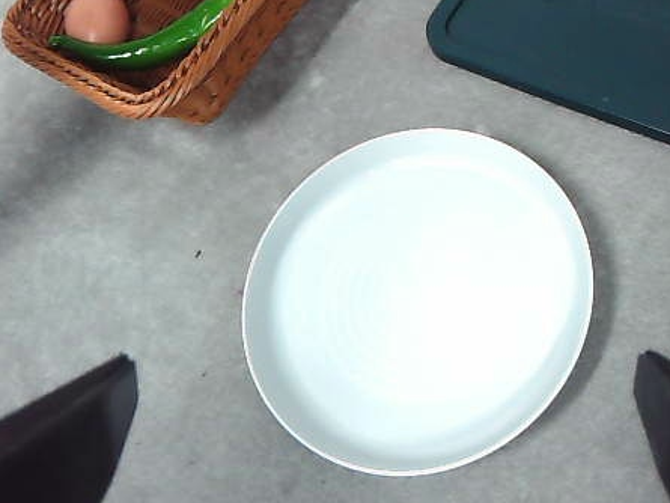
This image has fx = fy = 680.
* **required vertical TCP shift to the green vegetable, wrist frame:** 1.3 centimeters up
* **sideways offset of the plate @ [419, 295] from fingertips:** 1.8 centimeters right
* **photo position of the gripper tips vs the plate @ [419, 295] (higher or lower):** lower
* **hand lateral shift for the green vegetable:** 14.4 centimeters left
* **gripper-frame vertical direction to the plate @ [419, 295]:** down
